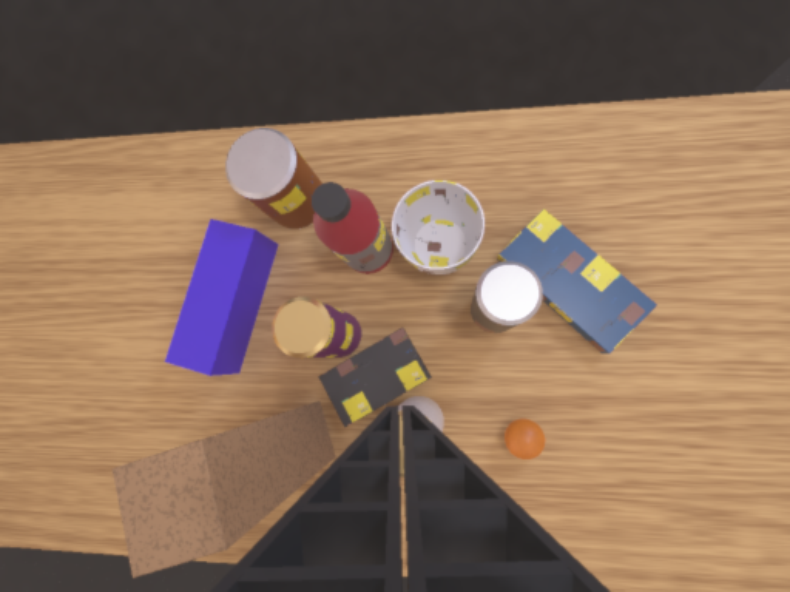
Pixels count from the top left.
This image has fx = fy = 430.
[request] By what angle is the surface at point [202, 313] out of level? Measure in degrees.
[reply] 0
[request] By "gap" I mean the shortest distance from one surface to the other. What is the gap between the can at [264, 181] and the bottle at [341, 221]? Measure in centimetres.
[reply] 4.3
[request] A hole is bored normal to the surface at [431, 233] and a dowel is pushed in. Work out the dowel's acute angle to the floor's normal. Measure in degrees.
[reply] 1
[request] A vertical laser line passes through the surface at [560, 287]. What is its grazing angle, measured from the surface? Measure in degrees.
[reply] 90
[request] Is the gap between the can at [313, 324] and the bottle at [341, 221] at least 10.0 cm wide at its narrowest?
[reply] no
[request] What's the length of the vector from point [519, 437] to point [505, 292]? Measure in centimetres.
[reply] 16.3
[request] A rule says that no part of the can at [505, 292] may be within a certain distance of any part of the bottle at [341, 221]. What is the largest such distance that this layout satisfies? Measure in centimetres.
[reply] 10.5
